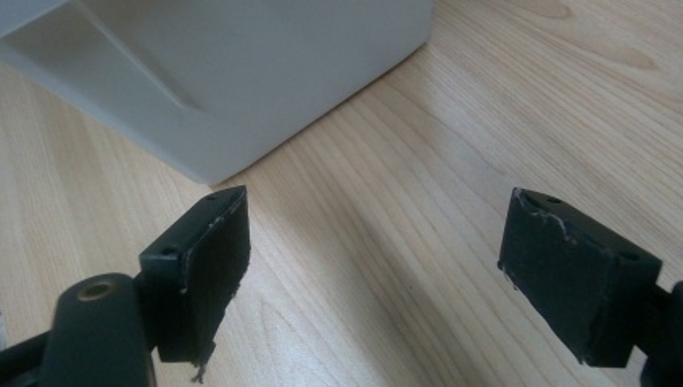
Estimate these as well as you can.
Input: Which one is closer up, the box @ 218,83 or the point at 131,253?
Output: the box @ 218,83
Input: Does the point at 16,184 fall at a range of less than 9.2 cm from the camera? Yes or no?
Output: no
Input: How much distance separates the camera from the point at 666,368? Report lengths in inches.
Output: About 2.4 in from the camera.
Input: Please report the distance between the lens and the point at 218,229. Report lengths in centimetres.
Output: Somewhere near 7.8 cm.
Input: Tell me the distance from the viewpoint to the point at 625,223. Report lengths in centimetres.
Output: Approximately 14.9 cm.
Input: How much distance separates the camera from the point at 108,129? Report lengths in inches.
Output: Maybe 8.8 in.
